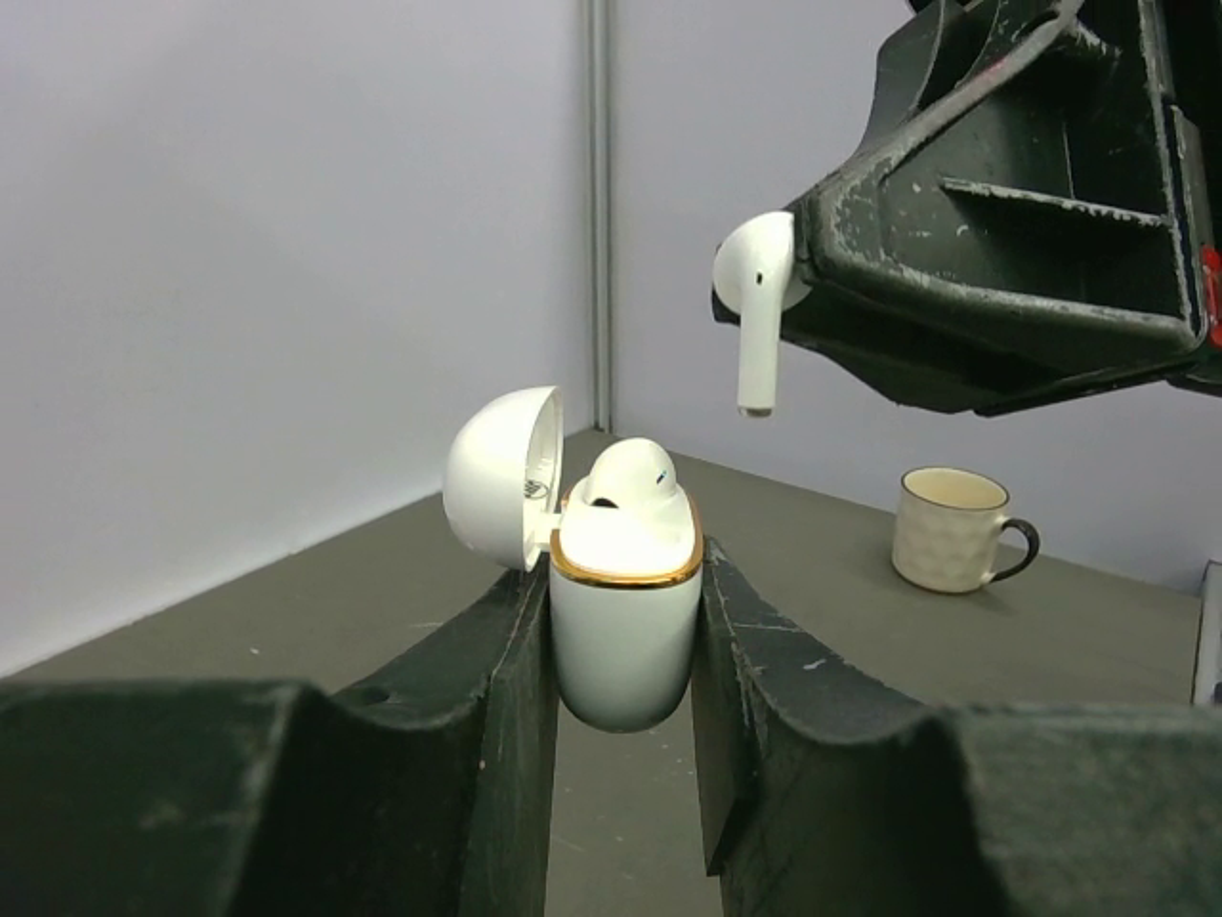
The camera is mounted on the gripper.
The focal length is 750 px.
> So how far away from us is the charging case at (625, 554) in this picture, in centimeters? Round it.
10cm
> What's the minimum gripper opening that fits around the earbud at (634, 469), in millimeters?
13mm
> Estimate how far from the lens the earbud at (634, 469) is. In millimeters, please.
111mm
